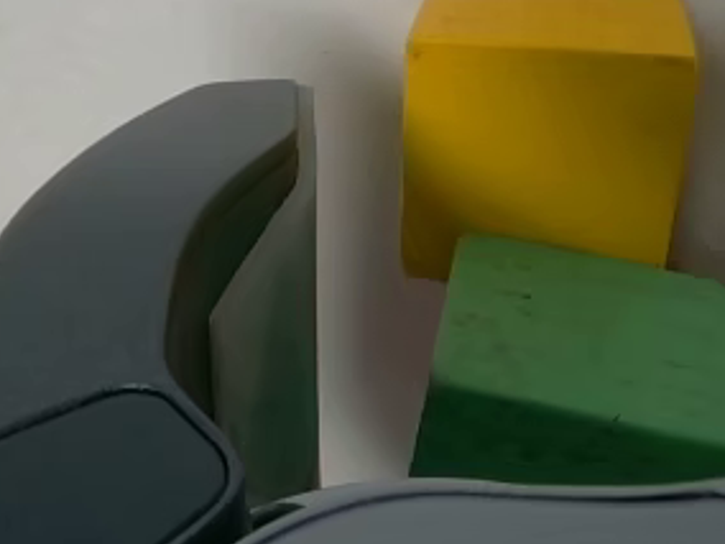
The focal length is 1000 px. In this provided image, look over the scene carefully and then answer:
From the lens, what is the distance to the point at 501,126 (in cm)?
14.2

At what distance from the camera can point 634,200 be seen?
0.473 ft

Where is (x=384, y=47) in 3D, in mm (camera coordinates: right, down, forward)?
(4, -41, 180)

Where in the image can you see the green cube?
[590, 363]

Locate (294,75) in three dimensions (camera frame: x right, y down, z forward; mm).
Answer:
(-13, -37, 187)

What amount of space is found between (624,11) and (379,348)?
94 mm

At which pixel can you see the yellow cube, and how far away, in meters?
(545,116), 0.141 meters

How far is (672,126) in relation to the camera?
0.139 metres

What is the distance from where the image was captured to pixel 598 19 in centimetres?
14.7

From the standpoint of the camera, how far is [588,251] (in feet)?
0.484

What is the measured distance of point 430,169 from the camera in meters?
0.147

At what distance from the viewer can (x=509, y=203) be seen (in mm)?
147

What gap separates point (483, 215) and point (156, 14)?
0.079m

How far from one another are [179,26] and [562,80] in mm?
81

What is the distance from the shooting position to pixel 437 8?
0.494ft
